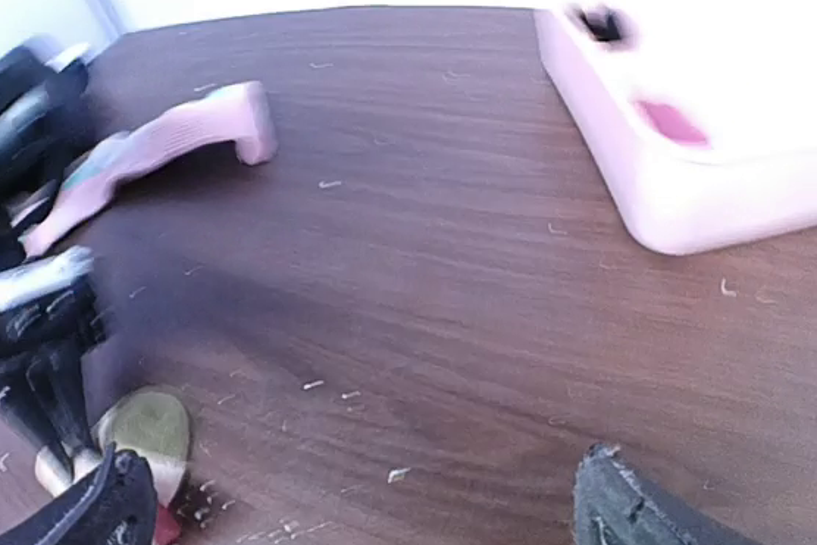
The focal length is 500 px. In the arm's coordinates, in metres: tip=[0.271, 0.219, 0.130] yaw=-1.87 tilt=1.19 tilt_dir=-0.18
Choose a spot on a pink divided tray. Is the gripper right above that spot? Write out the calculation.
Pink divided tray: at (731, 191)
Spot straight below the gripper: (447, 539)
Error right in the picture ≈ 0.162 m
Error up in the picture ≈ 0.115 m
Picture right, in the arm's axes = (cos(yaw), sin(yaw)) = (cos(-1.87), sin(-1.87)) = (-0.295, -0.956)
Picture up, in the arm's axes = (-sin(yaw), cos(yaw)) = (0.956, -0.295)
Move = error right × picture right + error up × picture up = 0.162 × (-0.295, -0.956) + 0.115 × (0.956, -0.295) = (0.062, -0.189) m
New position = tip + move = (0.271, 0.219) + (0.062, -0.189) = (0.333, 0.030) m
Length of the move = √(0.062² + (-0.189)²) = 0.199 m
Lined up (within 0.02 m)? 0.199 ≥ 0.02, so no
